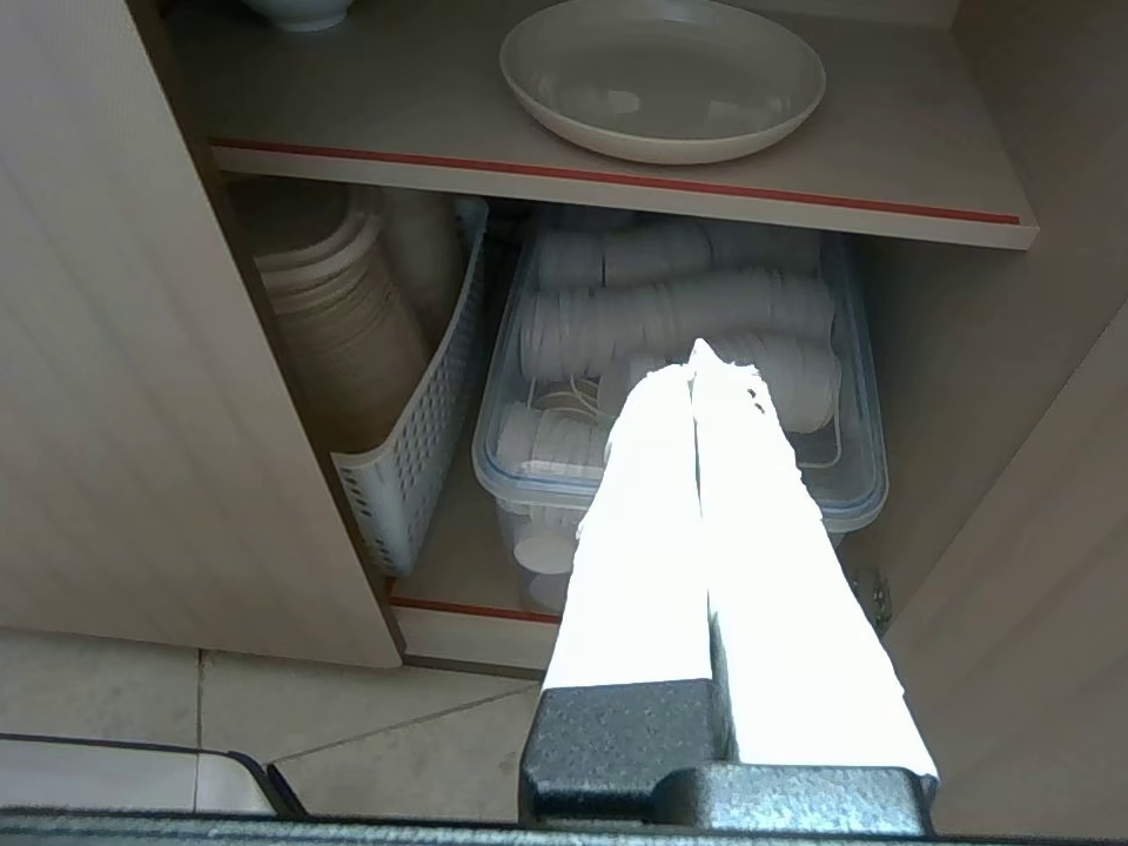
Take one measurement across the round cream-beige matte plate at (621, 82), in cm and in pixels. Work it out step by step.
Real span ≈ 20.0 cm
Edges: (508, 82), (825, 82)
Apparent span = 825 - 508 = 317 px
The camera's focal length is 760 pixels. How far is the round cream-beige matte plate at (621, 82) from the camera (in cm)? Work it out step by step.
Distance from the camera = focal length * real span / apparent span = 760 * 20.0 / 317 = 47.9 cm
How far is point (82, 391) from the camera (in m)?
0.41
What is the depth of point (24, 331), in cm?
38.0
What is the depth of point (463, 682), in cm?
73.8
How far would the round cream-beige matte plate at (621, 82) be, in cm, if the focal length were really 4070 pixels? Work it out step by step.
Distance from the camera = focal length * real span / apparent span = 4070 * 20.0 / 317 = 256.8 cm
